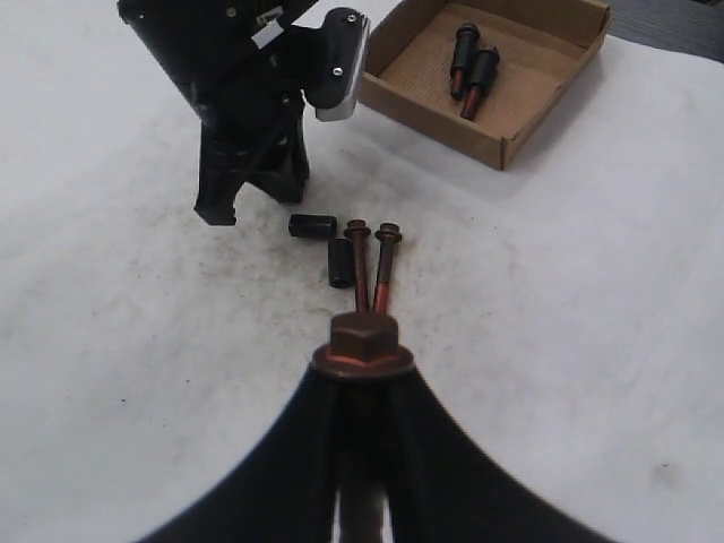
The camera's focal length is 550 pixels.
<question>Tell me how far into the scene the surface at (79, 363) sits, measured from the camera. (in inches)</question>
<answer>around 16.4 in</answer>
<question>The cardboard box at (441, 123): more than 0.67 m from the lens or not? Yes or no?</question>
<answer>no</answer>
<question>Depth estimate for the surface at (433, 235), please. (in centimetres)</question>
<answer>around 41.7 cm</answer>
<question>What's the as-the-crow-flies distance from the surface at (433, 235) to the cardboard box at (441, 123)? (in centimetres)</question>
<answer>around 8.8 cm</answer>
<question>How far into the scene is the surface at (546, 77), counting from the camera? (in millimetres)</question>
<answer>around 466 mm</answer>
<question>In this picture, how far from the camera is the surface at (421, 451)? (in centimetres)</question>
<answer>around 8.2 cm</answer>
